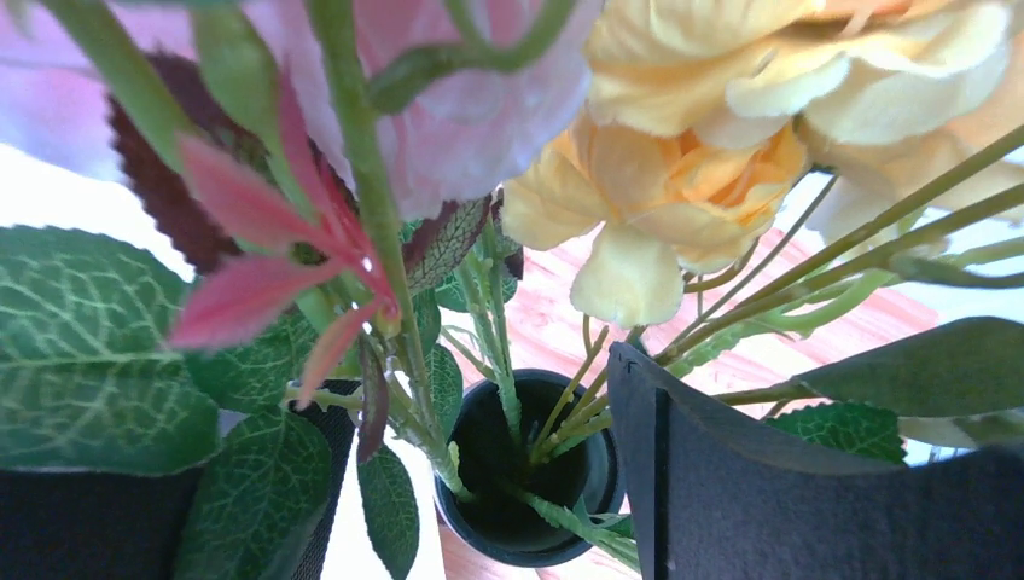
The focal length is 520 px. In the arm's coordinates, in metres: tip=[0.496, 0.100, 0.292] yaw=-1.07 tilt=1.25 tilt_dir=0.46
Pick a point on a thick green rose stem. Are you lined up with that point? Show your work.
Thick green rose stem: at (378, 204)
Spot straight below the gripper: (486, 354)
Gap right in the picture ≈ -0.020 m
Gap up in the picture ≈ -0.006 m (measured parallel to the ground, though from here the point appears above the landing spot)
Picture right, in the arm's axes = (cos(yaw), sin(yaw)) = (cos(-1.07), sin(-1.07)) = (0.480, -0.877)
Picture up, in the arm's axes = (-sin(yaw), cos(yaw)) = (0.877, 0.480)
Move = gap right × picture right + gap up × picture up = -0.020 × (0.480, -0.877) + (-0.006) × (0.877, 0.480) = (-0.015, 0.015) m
New position = tip + move = (0.496, 0.100) + (-0.015, 0.015) = (0.481, 0.115) m
Length of the move = √((-0.015)² + 0.015²) = 0.021 m
Lined up (within 0.02 m)? 0.021 ≥ 0.02, so no
